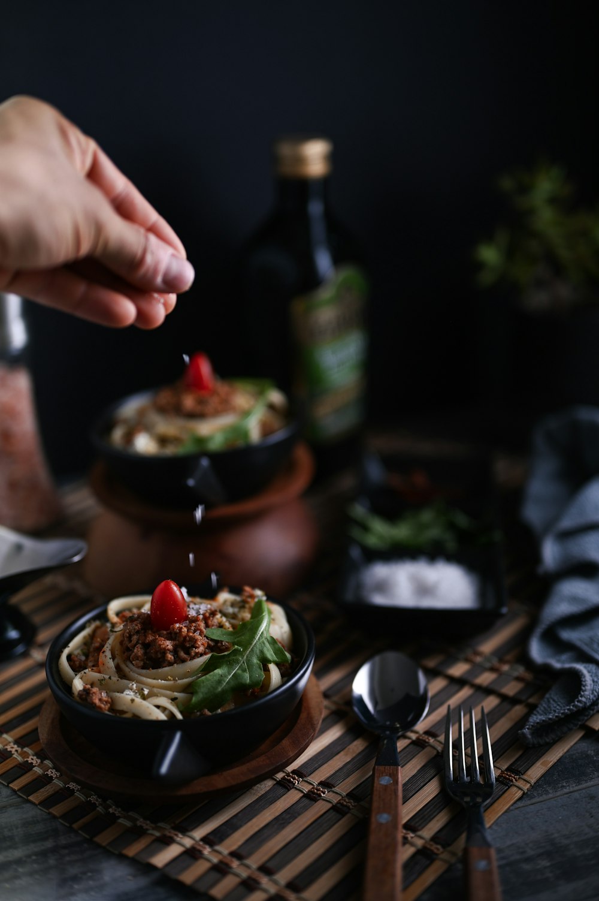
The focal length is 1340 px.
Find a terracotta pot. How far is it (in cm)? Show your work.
Pixel: (205, 545)
Edge pixels: (89, 549), (316, 527)
Apparent span = sqrt((316 - 89)^2 + (549 - 527)^2) = 228 px
Physical span: about 15.4 cm
Distance from the camera = focal length * physical span / apparent span = 1340 * 15.4 / 228 = 90.5 cm
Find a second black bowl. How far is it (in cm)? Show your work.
Pixel: (194, 467)
Edge pixels: (101, 458), (279, 469)
Apparent span = sqrt((279 - 101)^2 + (469 - 458)^2) = 178 px
Physical span: about 11.7 cm
Distance from the camera = focal length * physical span / apparent span = 1340 * 11.7 / 178 = 88.1 cm
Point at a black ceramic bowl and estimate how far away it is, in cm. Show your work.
Pixel: (188, 735)
Edge pixels: (71, 725), (295, 707)
Apparent span = sqrt((295 - 71)^2 + (725 - 707)^2) = 225 px
Physical span: about 11.5 cm
Distance from the camera = focal length * physical span / apparent span = 1340 * 11.5 / 225 = 68.5 cm
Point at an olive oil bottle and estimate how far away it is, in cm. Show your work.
Pixel: (308, 304)
Edge pixels: (286, 139), (330, 471)
Apparent span = sqrt((330 - 286)^2 + (471 - 139)^2) = 335 px
Physical span: about 25.8 cm
Distance from the camera = focal length * physical span / apparent span = 1340 * 25.8 / 335 = 103.2 cm
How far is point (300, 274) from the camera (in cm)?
101.5
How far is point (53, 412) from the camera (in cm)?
108.4
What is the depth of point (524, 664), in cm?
83.2
